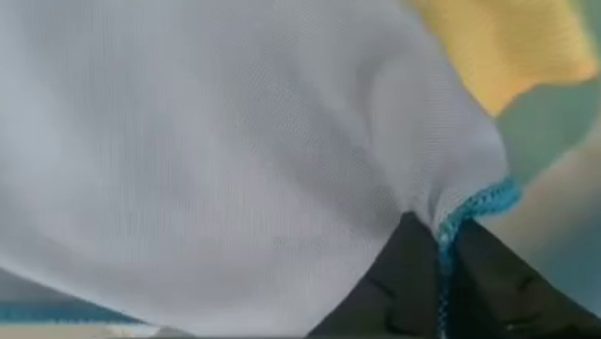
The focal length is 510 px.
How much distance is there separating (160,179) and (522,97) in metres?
0.11

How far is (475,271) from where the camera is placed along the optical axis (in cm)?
7.4

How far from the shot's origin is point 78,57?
5.60 inches

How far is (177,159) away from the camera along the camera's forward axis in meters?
0.15

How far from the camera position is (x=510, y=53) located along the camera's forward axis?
143 mm

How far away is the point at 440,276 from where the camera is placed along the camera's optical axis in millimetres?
83

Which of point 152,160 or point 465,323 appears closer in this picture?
point 465,323

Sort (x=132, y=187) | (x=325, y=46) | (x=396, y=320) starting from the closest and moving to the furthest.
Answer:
(x=396, y=320) → (x=325, y=46) → (x=132, y=187)

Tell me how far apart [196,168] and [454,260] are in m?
0.09

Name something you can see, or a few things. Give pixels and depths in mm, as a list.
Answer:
- light blue towel (154, 94): 146 mm

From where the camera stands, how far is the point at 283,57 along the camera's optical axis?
0.456 ft

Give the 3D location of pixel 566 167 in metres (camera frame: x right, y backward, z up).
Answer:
(0.091, -0.164, 0.001)

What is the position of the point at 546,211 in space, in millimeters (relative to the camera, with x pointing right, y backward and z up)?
(87, -172, -15)

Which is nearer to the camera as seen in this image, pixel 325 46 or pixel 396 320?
pixel 396 320

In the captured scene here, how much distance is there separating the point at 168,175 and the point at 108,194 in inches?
0.72

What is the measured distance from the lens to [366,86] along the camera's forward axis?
135 millimetres

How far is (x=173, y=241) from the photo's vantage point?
0.16m

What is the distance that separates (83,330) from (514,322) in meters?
0.17
